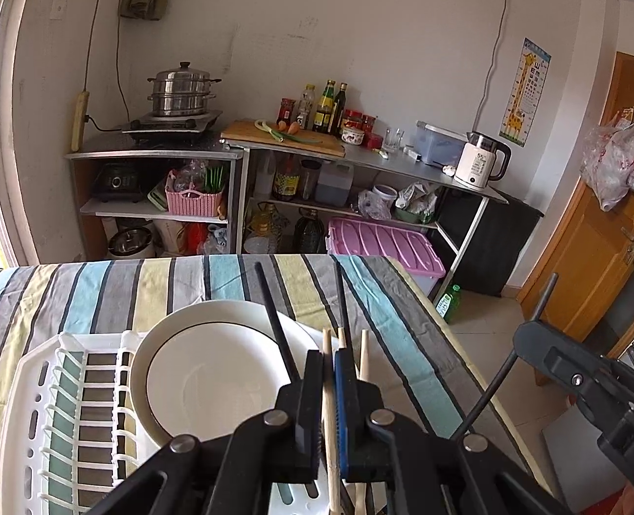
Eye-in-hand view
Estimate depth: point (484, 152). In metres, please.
1.025 m
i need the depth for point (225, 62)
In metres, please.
1.138 m
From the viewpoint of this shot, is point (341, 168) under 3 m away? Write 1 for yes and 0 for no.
1
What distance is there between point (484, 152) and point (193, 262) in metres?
1.132 m
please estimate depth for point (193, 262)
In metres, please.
0.413 m
